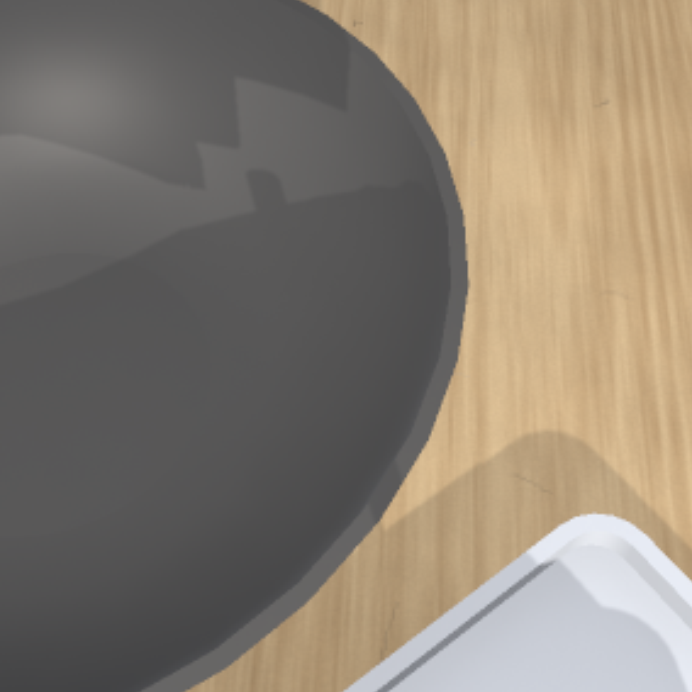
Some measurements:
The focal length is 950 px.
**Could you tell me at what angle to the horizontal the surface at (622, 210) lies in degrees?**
0

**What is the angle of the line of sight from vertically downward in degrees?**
33

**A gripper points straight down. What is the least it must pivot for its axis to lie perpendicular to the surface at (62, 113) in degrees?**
39

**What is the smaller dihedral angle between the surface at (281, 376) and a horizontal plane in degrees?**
29

